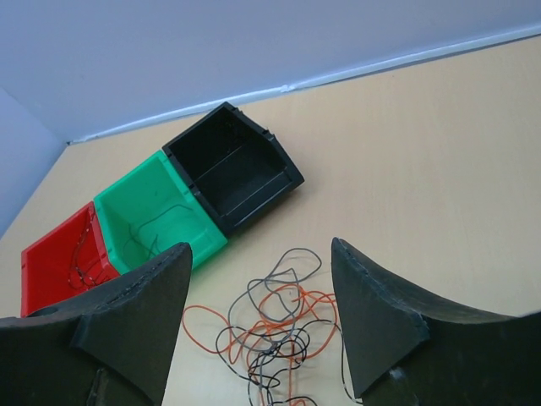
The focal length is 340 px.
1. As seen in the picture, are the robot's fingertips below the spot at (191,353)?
no
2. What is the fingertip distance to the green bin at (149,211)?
41.6 cm
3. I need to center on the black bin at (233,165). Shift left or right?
left
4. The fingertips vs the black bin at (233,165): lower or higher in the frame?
lower
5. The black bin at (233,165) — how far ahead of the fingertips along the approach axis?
30.3 cm
